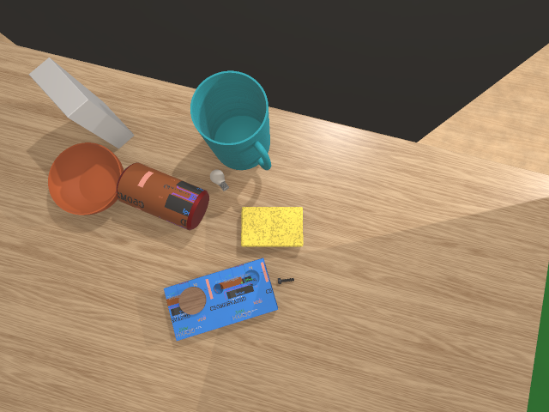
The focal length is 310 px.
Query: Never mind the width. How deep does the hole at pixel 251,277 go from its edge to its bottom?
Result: 7 millimetres
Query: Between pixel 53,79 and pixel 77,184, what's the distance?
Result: 172 millimetres
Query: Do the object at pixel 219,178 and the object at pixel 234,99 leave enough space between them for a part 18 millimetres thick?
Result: no
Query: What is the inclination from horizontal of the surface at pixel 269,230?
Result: 0°
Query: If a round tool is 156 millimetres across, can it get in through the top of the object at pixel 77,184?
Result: no
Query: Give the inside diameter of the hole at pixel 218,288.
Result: 16 millimetres
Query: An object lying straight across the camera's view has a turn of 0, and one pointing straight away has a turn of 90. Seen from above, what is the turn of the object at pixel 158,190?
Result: 22°
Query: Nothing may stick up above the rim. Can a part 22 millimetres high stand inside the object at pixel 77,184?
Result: yes
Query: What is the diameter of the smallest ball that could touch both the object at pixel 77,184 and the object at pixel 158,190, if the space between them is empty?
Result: 5 millimetres
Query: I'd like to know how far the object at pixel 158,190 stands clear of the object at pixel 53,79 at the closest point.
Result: 59 millimetres
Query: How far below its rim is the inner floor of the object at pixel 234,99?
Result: 128 millimetres
